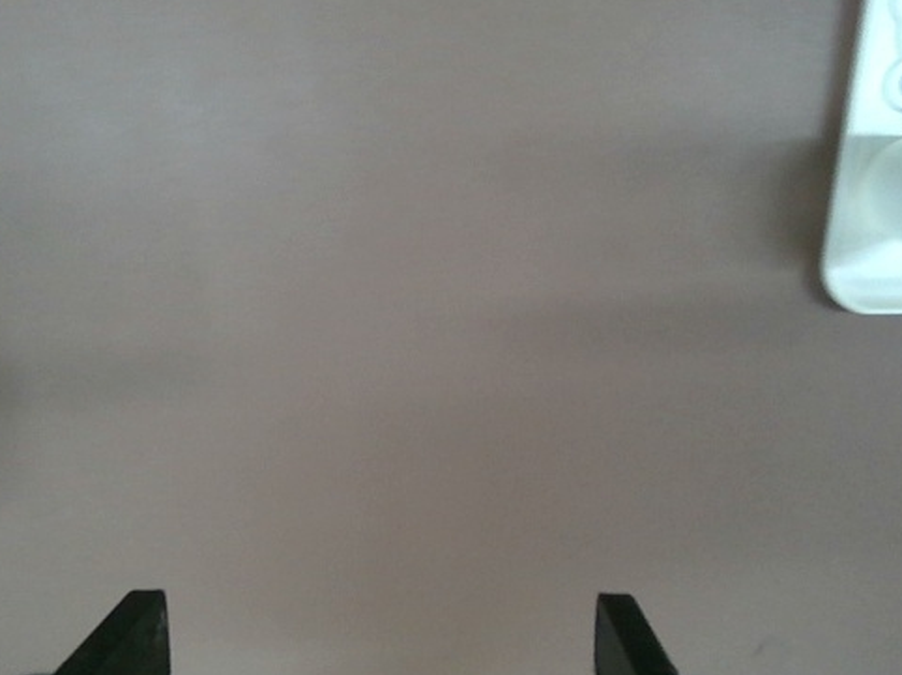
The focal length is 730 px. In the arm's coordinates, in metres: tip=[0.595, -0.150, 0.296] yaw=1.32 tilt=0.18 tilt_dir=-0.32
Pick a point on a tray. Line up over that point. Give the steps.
Tray: pixel (872, 128)
Spot straight below the gripper: (416, 327)
Offset right in the image ≈ 0.265 m
Offset up in the image ≈ 0.117 m
Image right, in the arm's axes = (cos(yaw), sin(yaw)) = (cos(1.32), sin(1.32)) = (0.248, 0.969)
Image up, in the arm's axes = (-sin(yaw), cos(yaw)) = (-0.969, 0.248)
Move = offset right · image right + offset up · image up = 0.265 · (0.248, 0.969) + 0.117 · (-0.969, 0.248) = (-0.048, 0.286) m
Target = tip + move = (0.595, -0.150) + (-0.048, 0.286) = (0.547, 0.136) m
Distance to move = √((-0.048)² + 0.286²) = 0.290 m
Lined up before moving (within 0.02 m)? 0.290 ≥ 0.02, so no
